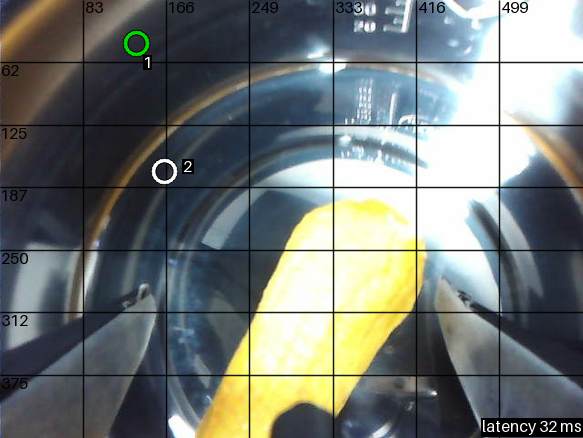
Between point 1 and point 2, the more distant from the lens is point 2.
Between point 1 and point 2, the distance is 4.7 centimeters.
